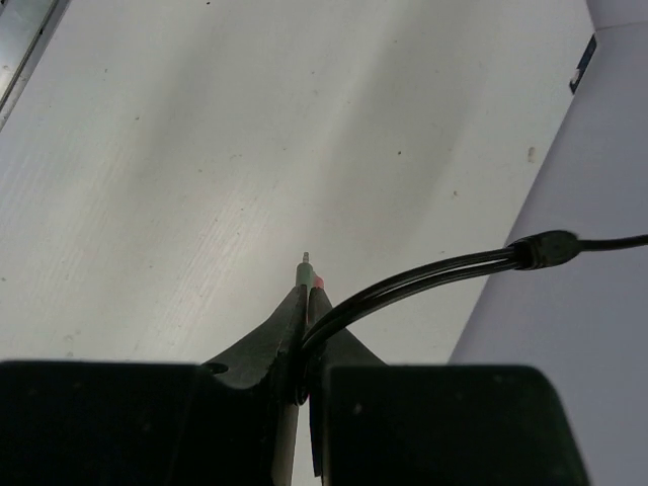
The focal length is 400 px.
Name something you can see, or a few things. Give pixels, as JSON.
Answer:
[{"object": "red plug", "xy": [318, 282]}, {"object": "cord", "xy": [425, 273]}]

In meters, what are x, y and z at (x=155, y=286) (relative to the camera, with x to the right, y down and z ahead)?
(-0.154, 0.034, 0.360)

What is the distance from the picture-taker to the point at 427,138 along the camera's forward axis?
1.728ft

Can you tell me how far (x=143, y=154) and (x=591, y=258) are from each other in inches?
26.39

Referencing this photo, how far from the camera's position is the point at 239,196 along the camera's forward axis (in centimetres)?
38.6

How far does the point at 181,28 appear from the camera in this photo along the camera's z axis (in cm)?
31.5

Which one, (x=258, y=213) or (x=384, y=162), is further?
(x=384, y=162)

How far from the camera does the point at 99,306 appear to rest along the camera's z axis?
335 millimetres

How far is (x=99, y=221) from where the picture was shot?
317 mm

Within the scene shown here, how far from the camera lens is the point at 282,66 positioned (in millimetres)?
376

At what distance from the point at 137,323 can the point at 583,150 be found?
2.507 feet

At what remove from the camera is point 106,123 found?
0.302 metres

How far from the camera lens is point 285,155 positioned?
0.404 metres

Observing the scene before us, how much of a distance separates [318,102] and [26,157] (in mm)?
259

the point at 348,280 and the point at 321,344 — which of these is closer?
the point at 321,344

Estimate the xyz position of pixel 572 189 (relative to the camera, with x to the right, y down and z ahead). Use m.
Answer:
(0.439, -0.105, 0.695)

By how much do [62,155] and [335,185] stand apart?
26.4 centimetres
